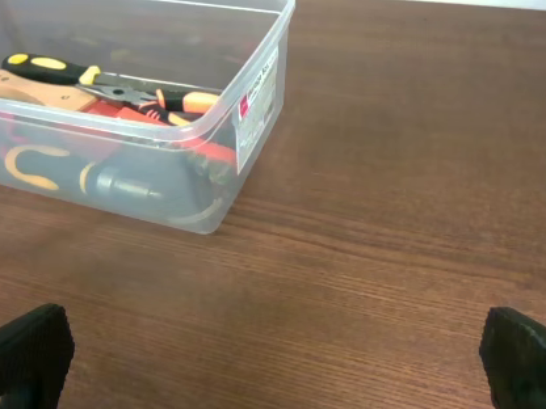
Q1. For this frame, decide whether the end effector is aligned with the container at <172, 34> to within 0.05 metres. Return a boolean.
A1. false

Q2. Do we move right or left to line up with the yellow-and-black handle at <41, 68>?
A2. left

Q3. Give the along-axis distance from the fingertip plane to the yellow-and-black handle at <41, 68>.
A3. around 0.338 metres

